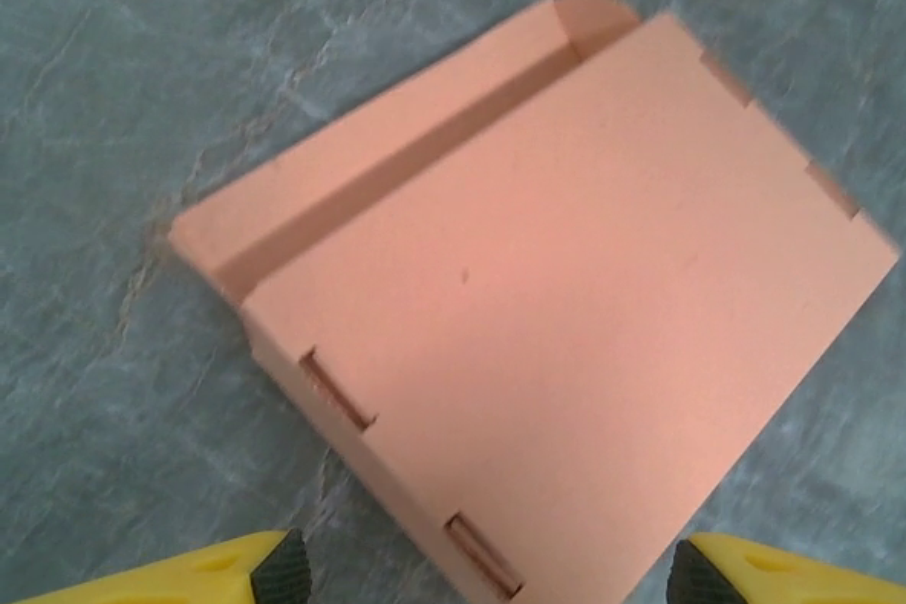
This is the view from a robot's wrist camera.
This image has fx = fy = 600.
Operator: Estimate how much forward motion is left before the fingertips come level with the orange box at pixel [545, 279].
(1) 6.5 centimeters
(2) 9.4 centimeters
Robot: 1
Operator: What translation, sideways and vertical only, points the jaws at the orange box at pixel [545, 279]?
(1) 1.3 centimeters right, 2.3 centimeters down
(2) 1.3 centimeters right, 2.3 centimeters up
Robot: 2
